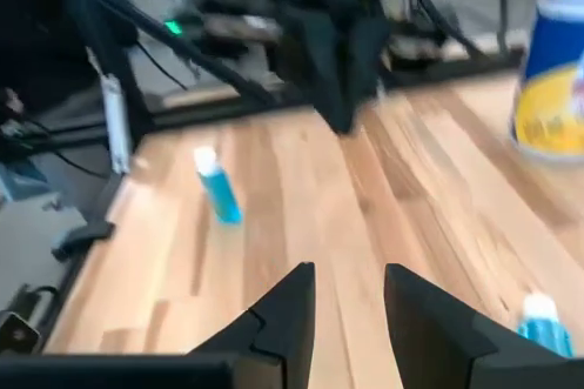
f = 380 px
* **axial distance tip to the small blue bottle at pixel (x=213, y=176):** 30 cm
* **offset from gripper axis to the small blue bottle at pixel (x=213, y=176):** left by 12 cm and down by 5 cm
